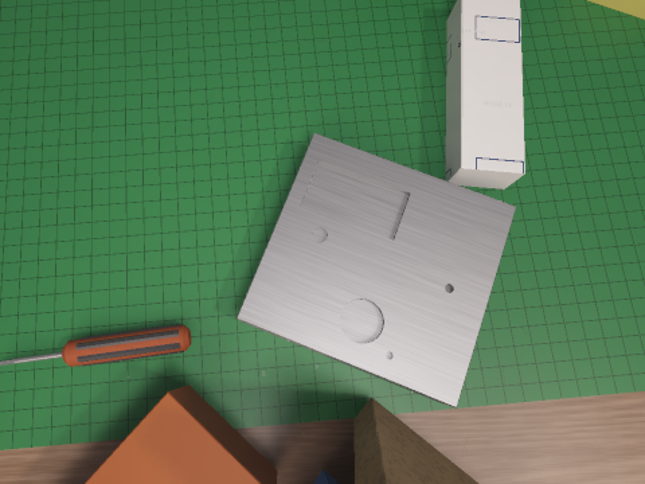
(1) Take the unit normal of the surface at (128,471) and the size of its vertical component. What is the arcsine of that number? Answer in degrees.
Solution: 90°.
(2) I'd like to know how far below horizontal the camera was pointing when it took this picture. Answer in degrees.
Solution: 76°.
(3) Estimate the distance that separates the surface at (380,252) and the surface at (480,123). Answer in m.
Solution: 0.11 metres.
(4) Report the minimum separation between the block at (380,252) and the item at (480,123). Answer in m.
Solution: 0.01 metres.
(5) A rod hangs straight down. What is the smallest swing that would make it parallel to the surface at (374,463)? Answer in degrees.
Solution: 0°.
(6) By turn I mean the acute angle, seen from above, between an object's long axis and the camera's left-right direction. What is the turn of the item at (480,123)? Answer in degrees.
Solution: 86°.
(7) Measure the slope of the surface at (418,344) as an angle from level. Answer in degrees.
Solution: 0°.
